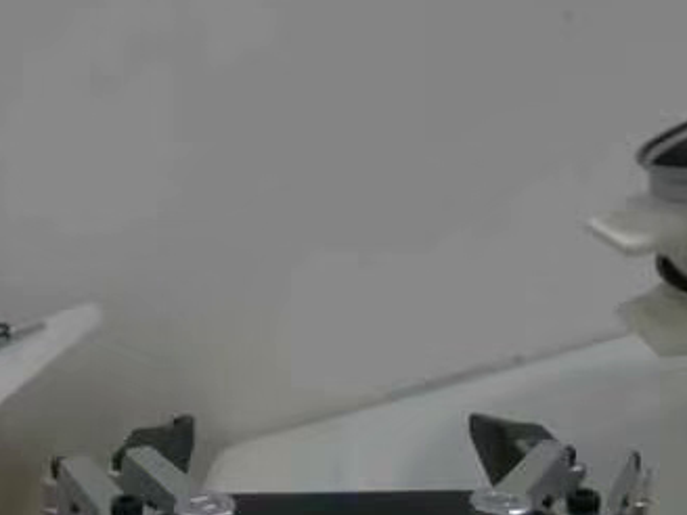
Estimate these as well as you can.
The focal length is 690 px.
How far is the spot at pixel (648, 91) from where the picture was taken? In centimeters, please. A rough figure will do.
It's roughly 67 cm from the lens.
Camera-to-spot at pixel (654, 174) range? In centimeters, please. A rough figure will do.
The camera is 40 cm from the spot at pixel (654, 174).
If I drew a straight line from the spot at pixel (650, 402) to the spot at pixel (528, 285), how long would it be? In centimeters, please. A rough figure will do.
Just about 18 cm.
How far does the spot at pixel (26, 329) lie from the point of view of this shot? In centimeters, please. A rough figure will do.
That's 63 cm.
